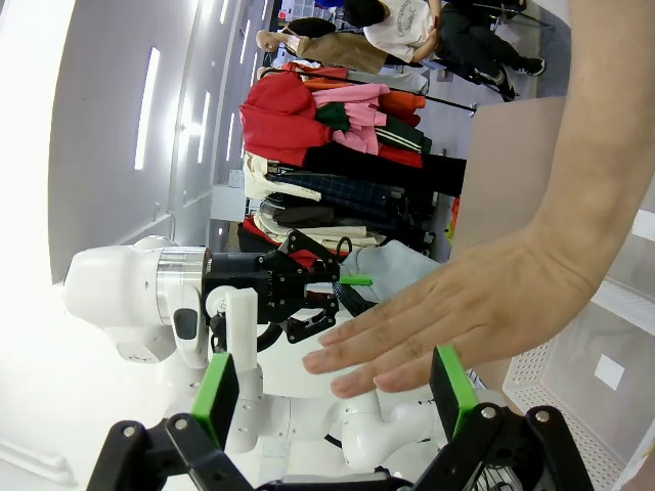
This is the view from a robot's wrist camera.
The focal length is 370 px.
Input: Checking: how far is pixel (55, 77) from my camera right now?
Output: 4.6 ft.
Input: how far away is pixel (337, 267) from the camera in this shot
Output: 1.4 ft.
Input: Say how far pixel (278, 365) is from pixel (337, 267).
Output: 5.3 ft.
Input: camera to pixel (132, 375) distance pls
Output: 5.8 ft.
